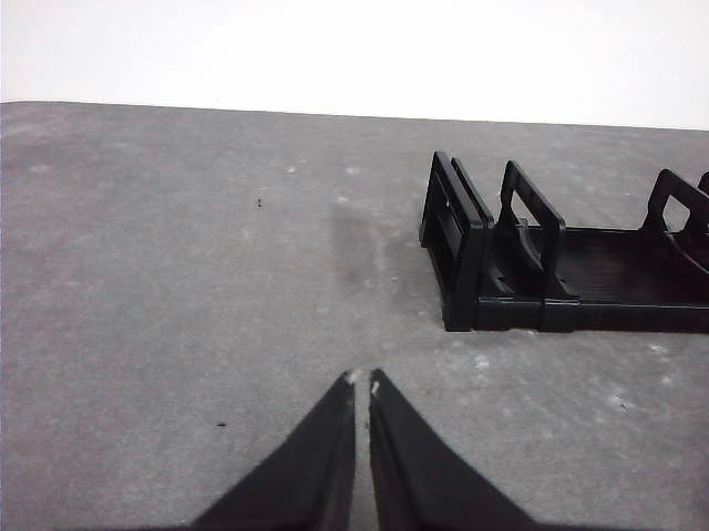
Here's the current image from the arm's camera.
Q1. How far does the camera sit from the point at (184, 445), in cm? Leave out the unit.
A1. 24.1

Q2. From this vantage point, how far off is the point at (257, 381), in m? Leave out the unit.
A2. 0.278

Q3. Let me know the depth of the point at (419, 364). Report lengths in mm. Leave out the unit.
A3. 298

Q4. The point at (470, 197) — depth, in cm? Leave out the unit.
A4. 31.7

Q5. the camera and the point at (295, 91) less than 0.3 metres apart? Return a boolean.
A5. false

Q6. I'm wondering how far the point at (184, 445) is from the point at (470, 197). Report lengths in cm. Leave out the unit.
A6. 21.4

